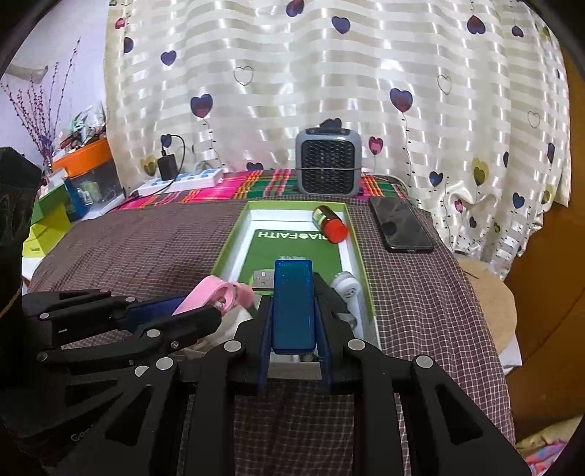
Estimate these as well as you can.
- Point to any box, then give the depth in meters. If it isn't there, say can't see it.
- <229, 252>, 0.248 m
